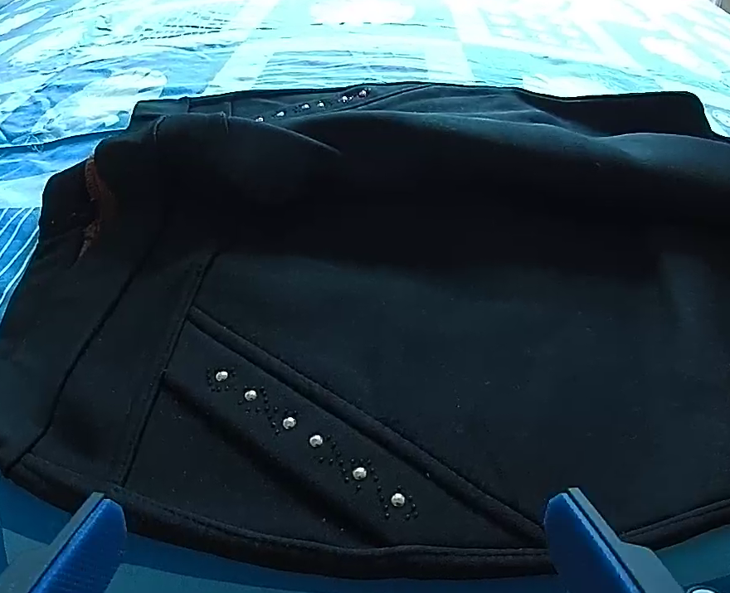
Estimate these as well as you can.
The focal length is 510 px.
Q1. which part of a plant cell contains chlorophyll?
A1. the chloroplasts

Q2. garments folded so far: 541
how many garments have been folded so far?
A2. 541 garments

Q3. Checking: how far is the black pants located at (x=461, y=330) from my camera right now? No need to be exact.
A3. 20 cm

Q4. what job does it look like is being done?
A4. handling or folding clothes

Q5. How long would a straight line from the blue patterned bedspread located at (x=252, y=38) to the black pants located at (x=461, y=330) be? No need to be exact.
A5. 43 cm

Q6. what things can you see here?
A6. a dark garment with shiny studs, patterned bedding, two gripper jaws

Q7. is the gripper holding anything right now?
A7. no, the jaws are open and don't seem to be gripping anything.

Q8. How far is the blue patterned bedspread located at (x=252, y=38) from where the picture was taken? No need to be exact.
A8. 48 cm

